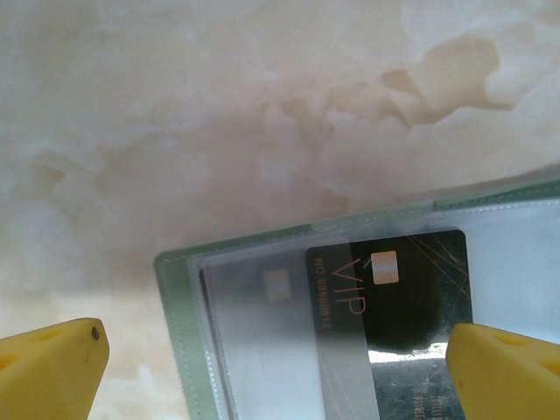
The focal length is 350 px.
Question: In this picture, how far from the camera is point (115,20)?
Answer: roughly 12.4 cm

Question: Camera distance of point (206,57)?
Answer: roughly 12.3 cm

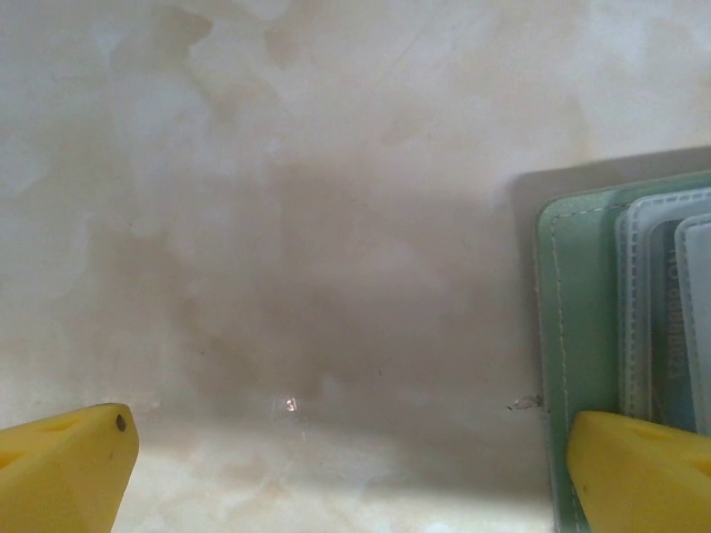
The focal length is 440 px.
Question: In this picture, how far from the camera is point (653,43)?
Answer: roughly 8.2 cm

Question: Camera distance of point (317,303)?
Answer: roughly 9.8 cm

